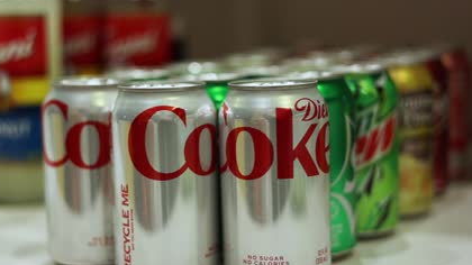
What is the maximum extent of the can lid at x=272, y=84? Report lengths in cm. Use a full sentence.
End to end, the can lid at x=272, y=84 spans about 5.2 centimetres.
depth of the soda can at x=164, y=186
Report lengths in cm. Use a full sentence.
From the viewpoint of this photo, the soda can at x=164, y=186 is 73.5 centimetres away.
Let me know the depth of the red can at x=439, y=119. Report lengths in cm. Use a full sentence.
The z-distance from the camera to the red can at x=439, y=119 is 96.9 centimetres.
